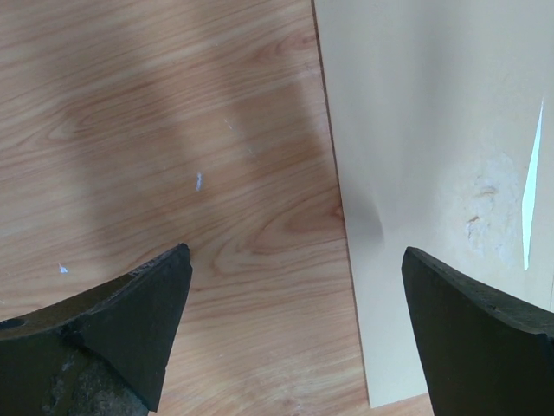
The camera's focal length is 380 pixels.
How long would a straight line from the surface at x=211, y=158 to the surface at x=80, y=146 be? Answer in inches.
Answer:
Approximately 1.8 inches
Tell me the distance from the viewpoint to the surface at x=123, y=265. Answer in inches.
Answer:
Approximately 6.0 inches
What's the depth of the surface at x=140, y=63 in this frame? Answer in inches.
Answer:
Approximately 5.0 inches
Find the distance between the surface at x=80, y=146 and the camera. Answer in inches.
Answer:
Approximately 5.3 inches
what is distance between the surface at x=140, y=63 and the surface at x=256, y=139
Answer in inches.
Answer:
Approximately 1.8 inches
